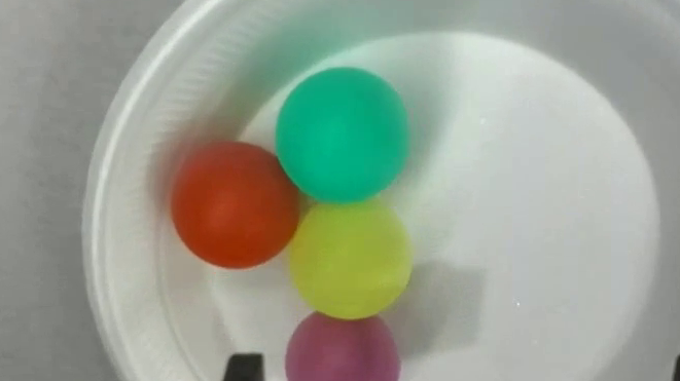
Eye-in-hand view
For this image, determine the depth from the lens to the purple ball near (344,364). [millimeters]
approx. 242 millimeters
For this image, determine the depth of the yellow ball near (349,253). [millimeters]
approx. 225 millimeters
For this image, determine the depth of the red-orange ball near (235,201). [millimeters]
approx. 215 millimeters
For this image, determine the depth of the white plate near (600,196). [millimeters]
approx. 243 millimeters
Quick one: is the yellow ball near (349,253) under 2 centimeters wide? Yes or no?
no
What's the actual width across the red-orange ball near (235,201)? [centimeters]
approx. 3.8 centimeters
